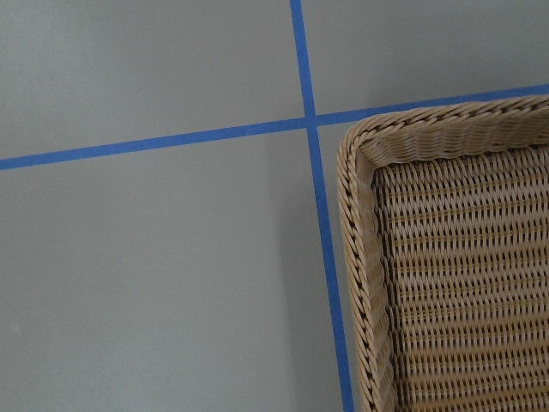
<question>distance from camera to the surface at (20, 318)? A rough figure will do. Reply in plain English.</question>
<answer>381 mm.</answer>
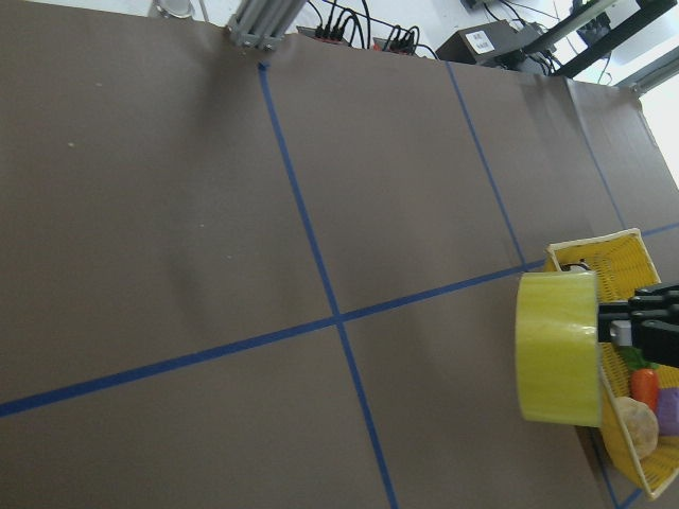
<question>distance from camera to the surface at (49, 433)? A rough figure will do. Reply in plain English.</question>
<answer>392 mm.</answer>
